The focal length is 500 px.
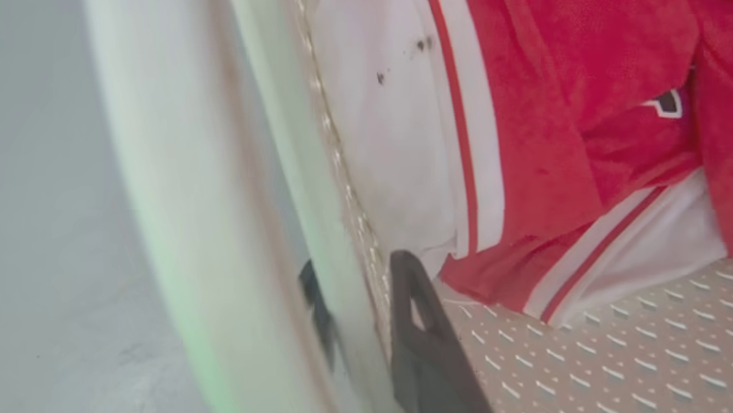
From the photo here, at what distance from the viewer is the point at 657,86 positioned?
196 millimetres

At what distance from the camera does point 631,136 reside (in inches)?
8.39

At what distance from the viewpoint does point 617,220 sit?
230mm

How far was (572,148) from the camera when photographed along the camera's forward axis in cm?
20.2

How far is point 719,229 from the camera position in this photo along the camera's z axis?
0.218 meters

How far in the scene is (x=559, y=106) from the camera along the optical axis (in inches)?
7.90

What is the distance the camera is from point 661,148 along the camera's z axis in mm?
215

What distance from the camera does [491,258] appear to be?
0.747 feet

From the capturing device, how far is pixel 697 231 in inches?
8.83

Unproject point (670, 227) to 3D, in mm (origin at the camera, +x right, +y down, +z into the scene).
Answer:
(141, 9, 228)
